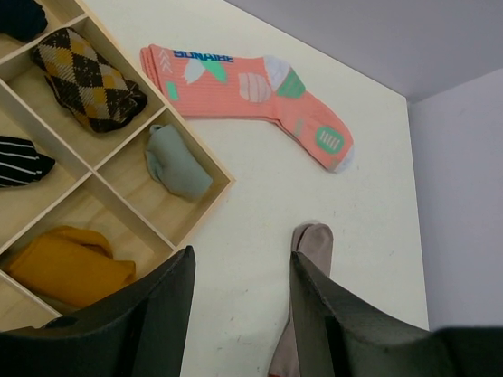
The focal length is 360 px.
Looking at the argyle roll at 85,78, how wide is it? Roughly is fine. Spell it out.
Fifty-nine millimetres
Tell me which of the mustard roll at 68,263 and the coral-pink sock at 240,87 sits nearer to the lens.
The mustard roll
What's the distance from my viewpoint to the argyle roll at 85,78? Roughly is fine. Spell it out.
Three hundred sixteen millimetres
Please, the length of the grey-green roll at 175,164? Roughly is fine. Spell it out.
Eighty-eight millimetres
